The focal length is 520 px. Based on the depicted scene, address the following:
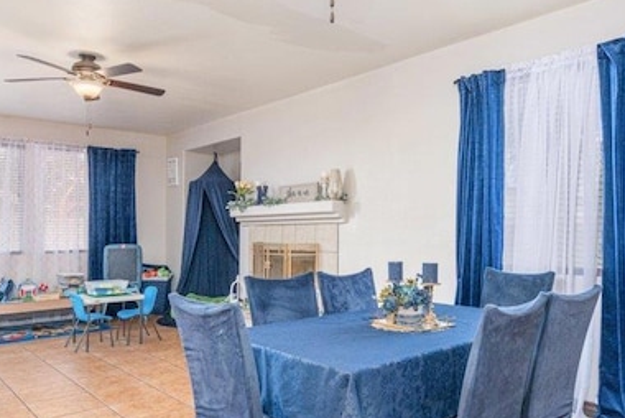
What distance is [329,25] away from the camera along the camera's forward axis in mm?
3812

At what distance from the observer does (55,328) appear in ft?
21.8

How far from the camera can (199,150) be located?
768 cm

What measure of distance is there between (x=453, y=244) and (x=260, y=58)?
89.3 inches

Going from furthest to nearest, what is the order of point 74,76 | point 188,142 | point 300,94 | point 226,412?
point 188,142 > point 300,94 > point 74,76 > point 226,412

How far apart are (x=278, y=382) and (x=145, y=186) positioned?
6.49 meters

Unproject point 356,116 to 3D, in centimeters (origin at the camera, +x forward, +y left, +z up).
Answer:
(500, -43, 88)

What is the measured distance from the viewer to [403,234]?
4443 mm

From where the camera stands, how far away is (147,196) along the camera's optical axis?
26.1 feet

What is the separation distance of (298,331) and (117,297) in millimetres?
3869

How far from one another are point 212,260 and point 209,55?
3.09 metres

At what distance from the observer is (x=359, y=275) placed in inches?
132

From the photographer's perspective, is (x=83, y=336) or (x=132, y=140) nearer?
(x=83, y=336)

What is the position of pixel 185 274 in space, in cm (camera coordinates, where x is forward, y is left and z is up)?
(685, 166, -86)

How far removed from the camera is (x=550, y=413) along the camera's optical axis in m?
2.06

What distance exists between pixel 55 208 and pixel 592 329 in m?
6.55

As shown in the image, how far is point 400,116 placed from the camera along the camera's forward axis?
4574 millimetres

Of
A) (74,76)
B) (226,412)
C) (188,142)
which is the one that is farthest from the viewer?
(188,142)

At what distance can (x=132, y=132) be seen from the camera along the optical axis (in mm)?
7839

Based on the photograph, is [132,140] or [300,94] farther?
[132,140]

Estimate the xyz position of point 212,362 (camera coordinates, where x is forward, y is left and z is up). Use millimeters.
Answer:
(1836, 352, -551)

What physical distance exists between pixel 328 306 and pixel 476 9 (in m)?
2.21

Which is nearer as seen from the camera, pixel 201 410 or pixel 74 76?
pixel 201 410
